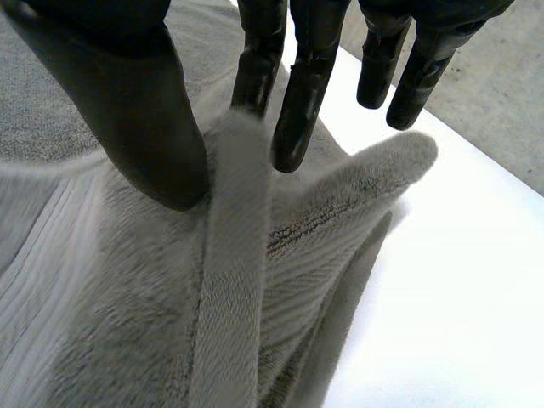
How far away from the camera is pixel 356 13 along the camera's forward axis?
2.085ft

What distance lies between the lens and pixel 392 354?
27.3cm

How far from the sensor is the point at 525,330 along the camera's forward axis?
327 millimetres

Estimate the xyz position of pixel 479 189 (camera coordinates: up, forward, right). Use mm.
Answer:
(17, 470, 298)

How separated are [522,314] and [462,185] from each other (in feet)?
0.601

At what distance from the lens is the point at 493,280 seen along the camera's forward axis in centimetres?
35.9

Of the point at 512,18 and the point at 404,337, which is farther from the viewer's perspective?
the point at 512,18

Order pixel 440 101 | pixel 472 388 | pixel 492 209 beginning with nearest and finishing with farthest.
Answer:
1. pixel 472 388
2. pixel 492 209
3. pixel 440 101

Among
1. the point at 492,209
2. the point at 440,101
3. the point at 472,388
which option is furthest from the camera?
the point at 440,101

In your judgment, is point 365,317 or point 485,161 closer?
point 365,317

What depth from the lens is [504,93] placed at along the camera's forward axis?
51.3cm

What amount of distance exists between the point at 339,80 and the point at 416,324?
1.284 feet

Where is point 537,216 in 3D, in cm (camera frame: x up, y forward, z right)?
(-2.1, 46.9, 38.0)

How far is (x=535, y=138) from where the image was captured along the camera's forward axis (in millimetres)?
503

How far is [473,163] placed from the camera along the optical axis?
513 millimetres

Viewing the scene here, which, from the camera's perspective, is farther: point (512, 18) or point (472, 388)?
point (512, 18)

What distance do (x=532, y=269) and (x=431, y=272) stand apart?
15.2 centimetres

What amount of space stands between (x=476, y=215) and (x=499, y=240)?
0.040 meters

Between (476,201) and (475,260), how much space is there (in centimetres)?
11.0

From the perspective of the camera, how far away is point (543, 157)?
1.651 feet

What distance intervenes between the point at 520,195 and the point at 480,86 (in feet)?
0.600

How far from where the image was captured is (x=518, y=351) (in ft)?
1.012

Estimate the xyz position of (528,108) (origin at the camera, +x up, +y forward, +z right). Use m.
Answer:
(0.140, 0.499, 0.390)
